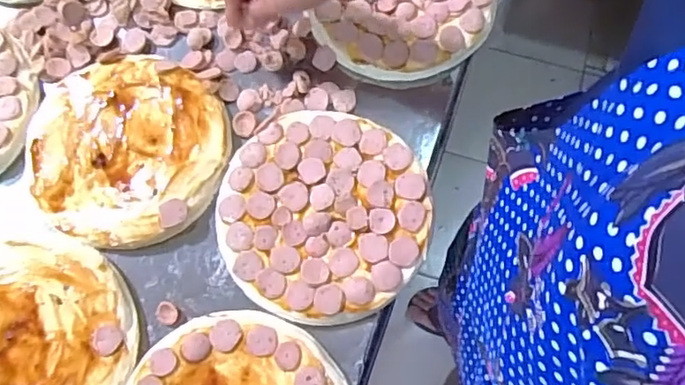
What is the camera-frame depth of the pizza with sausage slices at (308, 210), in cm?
54.1
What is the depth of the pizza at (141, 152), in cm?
56.8
